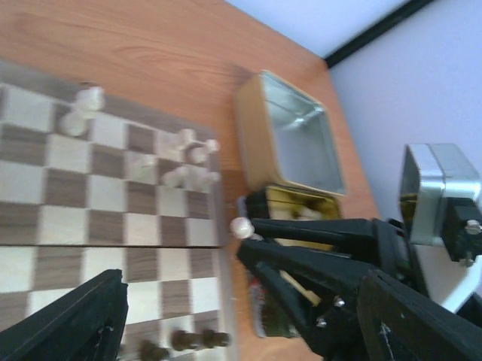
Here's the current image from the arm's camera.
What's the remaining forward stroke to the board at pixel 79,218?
approx. 0.117 meters
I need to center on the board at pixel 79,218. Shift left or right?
left
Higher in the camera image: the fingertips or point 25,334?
the fingertips
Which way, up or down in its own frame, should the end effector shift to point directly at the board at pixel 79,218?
down
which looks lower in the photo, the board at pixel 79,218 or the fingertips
the fingertips
